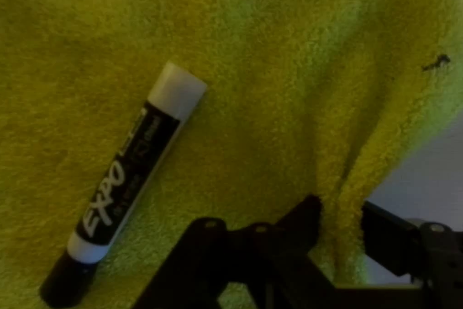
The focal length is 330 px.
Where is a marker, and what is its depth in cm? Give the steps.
Location: (124, 180)
Edges: (50, 305), (188, 72)
Apparent span = √((188 − 50)² + (305 − 72)²) = 271 px
Real span ≈ 12.3 cm
Distance = focal length × real span ÷ apparent span = 330 × 12.3 ÷ 271 = 15.0 cm
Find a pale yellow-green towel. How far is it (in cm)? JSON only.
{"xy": [249, 111], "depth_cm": 15.1}
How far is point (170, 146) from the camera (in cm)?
15.1
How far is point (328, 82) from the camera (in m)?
0.152
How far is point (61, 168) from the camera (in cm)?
15.2
